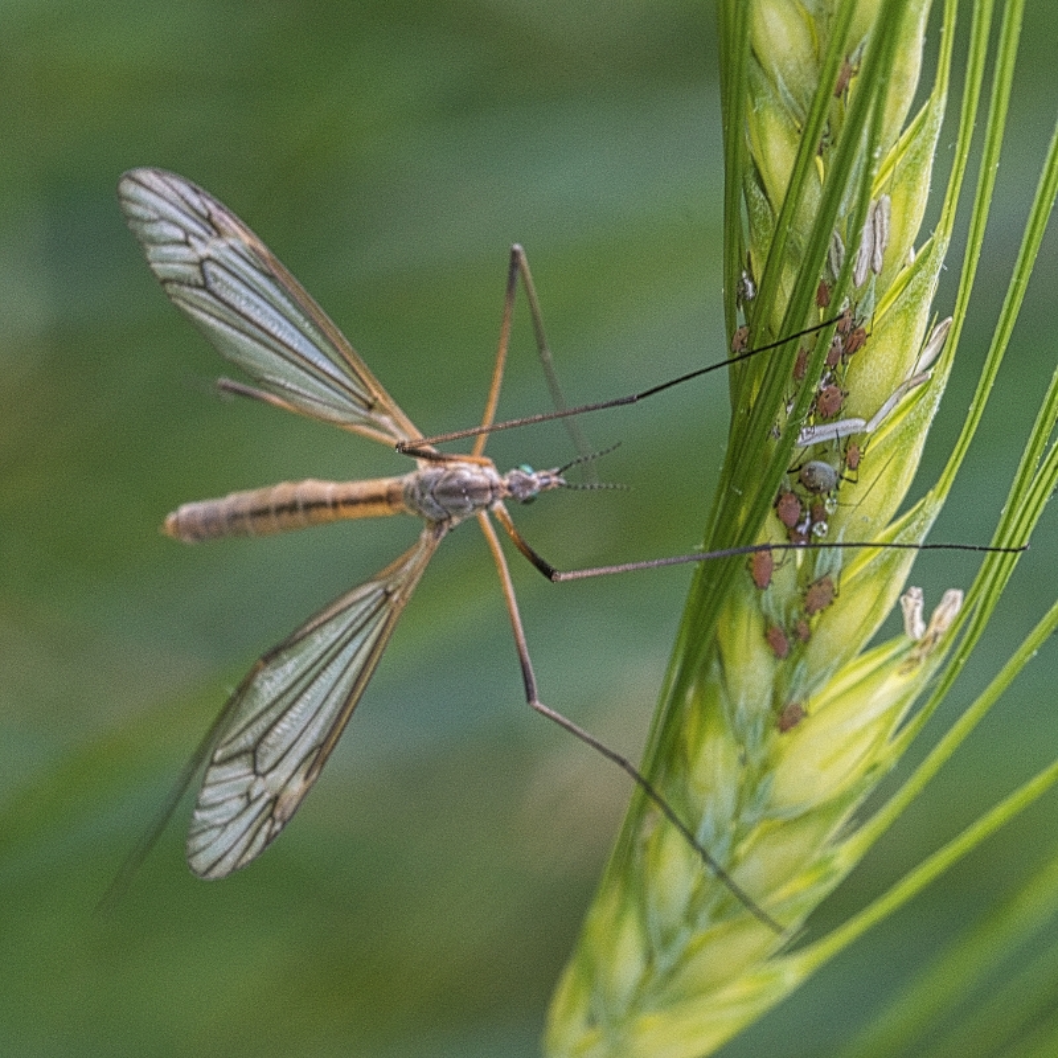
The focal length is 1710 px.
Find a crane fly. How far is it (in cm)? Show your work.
Position in the image: (435, 492)
Opposite edges: (197, 188), (766, 922)
Span in the image = sqrt((766 - 197)^2 + (922 - 188)^2) = 929 px
Actual span: about 4.1 cm
Distance from the camera = focal length * actual span / span in the image = 1710 * 4.1 / 929 = 7.5 cm
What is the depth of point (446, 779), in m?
0.081
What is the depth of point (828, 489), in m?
0.052
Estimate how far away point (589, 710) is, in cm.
8.3
